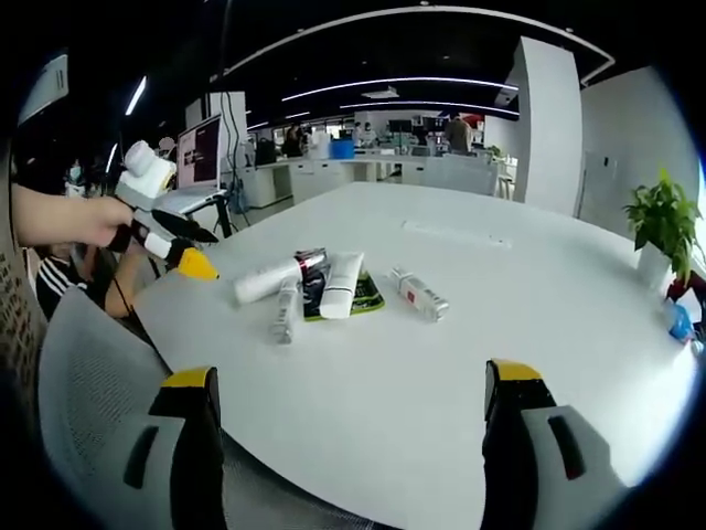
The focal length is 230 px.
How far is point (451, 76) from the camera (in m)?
3.06
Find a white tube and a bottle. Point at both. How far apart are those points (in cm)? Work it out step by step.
White tube: at (339, 292), depth ≈ 31.2 cm
Bottle: at (413, 289), depth ≈ 31.8 cm
Difference across the image ≈ 10.3 cm
Depth difference = 31.8 - 31.2 = 0.6 cm
Straight-line distance = √(difference across the image² + depth difference²) = √(10.3² + 0.6²) = 10.3 cm
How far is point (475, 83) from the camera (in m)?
3.03
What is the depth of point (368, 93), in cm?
443.0
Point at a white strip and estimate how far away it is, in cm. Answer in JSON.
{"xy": [442, 104], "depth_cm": 437.1}
